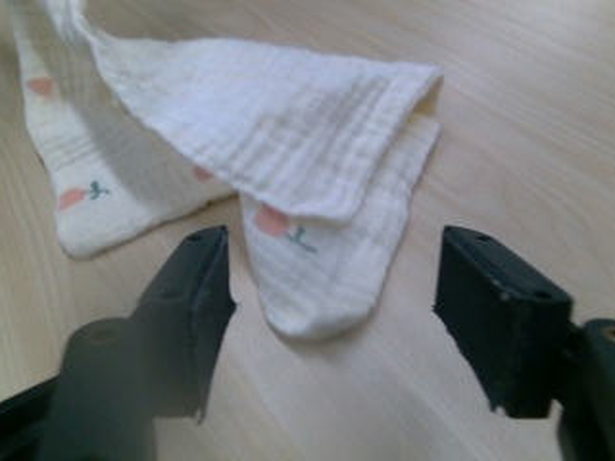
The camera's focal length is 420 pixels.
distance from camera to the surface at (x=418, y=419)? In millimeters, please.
141 mm.
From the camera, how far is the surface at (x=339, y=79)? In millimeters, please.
201 mm.
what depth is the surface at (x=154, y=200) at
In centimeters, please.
21 cm.
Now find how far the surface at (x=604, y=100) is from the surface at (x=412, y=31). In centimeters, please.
12 cm.
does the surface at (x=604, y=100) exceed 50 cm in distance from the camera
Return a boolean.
False
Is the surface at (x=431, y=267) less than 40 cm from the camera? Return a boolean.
True
